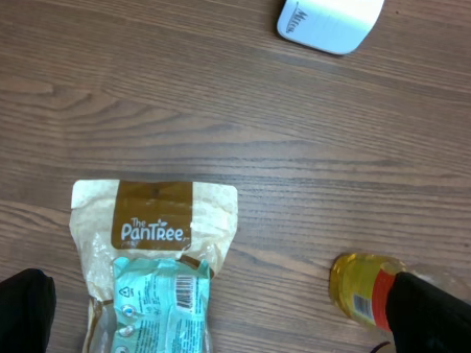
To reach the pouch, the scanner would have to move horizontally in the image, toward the left.
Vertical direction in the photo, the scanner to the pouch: down.
